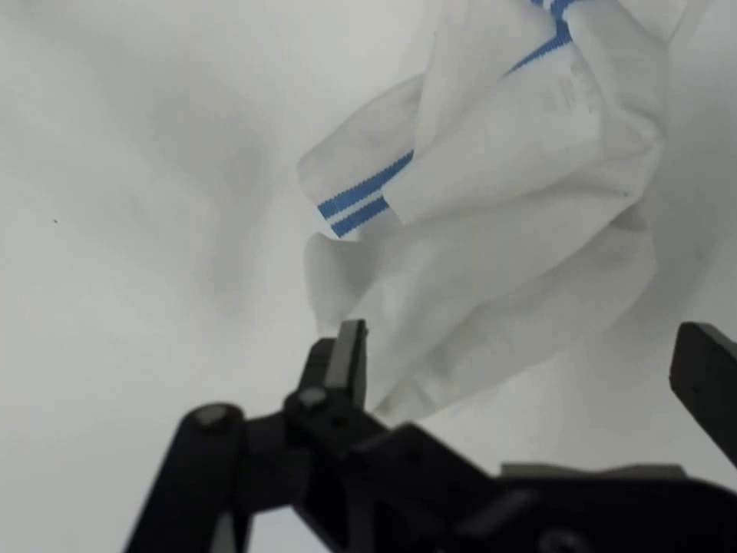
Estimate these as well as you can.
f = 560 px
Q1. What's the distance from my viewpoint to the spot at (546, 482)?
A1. It's 9.5 cm away.

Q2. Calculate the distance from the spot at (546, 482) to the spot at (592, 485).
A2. About 0.7 cm.

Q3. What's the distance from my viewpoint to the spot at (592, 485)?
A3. Looks like 9.3 cm.

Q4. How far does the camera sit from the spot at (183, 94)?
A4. Roughly 35.8 cm from the viewpoint.

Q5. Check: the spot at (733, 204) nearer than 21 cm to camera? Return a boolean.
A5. false

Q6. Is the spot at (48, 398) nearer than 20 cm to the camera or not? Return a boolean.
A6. false

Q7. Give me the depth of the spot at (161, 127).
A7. Its depth is about 36.6 cm.

